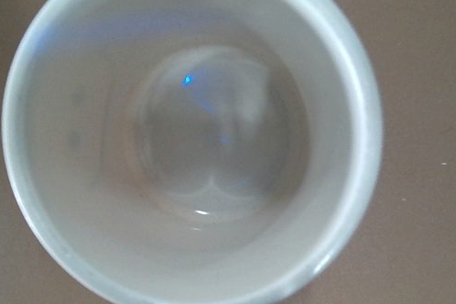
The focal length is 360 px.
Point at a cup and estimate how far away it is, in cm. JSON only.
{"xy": [191, 111], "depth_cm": 17.1}
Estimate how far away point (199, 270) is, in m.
0.109
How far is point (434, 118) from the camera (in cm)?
17.0
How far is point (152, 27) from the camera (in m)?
0.130
